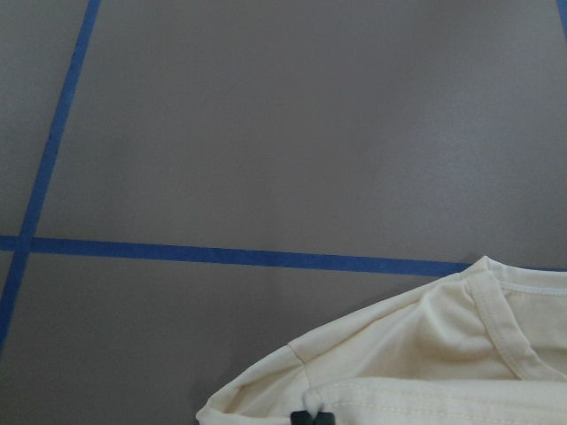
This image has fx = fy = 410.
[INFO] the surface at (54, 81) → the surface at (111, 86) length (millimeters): 44
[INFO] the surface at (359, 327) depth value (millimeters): 245
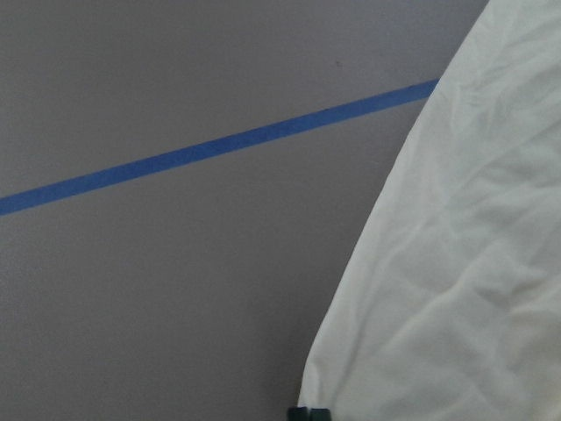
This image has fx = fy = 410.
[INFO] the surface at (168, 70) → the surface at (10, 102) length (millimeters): 91
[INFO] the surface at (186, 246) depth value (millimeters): 193
